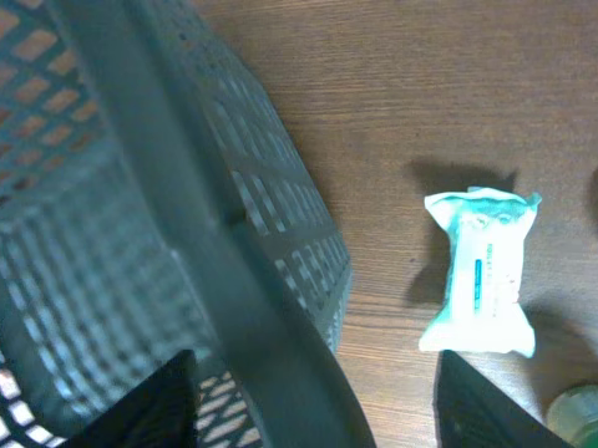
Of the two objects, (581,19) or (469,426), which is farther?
(581,19)

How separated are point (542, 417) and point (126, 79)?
1.213ft

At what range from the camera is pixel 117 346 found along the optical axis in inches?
14.92

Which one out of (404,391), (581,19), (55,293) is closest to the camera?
(581,19)

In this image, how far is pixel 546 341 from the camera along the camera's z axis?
0.30 metres

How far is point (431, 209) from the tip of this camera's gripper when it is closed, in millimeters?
225

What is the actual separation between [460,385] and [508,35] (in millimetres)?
310

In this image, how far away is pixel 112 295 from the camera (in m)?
0.38

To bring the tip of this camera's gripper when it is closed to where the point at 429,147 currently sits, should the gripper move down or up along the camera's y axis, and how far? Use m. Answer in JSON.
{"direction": "up", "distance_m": 0.096}

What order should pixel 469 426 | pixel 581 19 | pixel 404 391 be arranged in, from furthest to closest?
pixel 404 391 > pixel 581 19 > pixel 469 426

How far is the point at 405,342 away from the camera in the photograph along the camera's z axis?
0.34 m

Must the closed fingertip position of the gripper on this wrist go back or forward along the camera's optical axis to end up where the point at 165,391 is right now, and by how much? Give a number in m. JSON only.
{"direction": "back", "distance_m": 0.019}

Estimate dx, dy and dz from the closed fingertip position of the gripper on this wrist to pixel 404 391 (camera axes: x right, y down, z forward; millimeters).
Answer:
(86, 109, 246)

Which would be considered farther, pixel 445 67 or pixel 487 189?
pixel 445 67

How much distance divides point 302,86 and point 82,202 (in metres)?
0.23

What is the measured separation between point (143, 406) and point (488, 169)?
1.001ft

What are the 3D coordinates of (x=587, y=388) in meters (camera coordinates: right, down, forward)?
(0.216, 0.124, 0.289)

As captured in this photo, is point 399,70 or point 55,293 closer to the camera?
point 399,70

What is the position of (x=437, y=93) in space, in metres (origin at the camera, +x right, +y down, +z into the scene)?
(0.111, -0.103, 0.315)

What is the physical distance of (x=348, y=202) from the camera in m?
0.34

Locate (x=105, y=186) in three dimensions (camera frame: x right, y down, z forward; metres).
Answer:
(-0.176, -0.035, 0.376)

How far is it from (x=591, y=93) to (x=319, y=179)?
0.21 m

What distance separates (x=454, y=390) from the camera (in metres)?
0.08

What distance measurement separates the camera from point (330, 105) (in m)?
0.34

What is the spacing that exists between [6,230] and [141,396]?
1.378 feet

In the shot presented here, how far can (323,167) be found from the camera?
347 millimetres

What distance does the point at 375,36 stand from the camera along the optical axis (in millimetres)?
326
